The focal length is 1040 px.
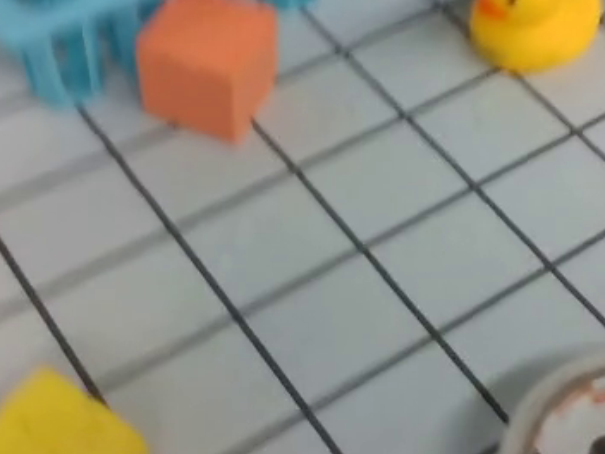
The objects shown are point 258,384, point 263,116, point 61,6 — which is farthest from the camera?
point 263,116

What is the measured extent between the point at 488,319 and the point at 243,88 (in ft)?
0.368

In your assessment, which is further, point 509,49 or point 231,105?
point 509,49

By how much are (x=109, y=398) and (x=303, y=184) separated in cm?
10.0

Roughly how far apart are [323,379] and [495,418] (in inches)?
2.05

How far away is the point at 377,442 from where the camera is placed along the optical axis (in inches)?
11.74

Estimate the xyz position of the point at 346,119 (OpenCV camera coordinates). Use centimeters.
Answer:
(1.6, -3.9, 37.8)

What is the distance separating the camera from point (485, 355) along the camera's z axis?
1.042 feet

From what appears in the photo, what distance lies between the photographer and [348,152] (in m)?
0.368

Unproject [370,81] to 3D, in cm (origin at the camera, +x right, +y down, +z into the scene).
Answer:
(2.5, -5.4, 39.1)

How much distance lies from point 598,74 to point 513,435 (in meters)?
0.170

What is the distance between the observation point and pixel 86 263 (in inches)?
13.16

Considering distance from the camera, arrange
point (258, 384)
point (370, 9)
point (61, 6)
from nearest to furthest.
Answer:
point (258, 384) → point (61, 6) → point (370, 9)

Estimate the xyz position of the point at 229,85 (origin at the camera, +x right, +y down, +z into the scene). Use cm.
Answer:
(-2.4, -4.6, 34.3)

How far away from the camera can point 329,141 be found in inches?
14.59

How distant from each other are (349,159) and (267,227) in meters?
0.042

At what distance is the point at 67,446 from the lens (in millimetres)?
262

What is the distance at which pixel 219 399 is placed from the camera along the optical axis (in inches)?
12.01

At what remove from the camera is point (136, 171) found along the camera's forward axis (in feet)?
1.178

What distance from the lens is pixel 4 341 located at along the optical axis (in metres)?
0.315

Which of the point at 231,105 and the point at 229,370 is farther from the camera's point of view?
the point at 231,105

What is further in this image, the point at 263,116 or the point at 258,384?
the point at 263,116

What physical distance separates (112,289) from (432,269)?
0.332ft
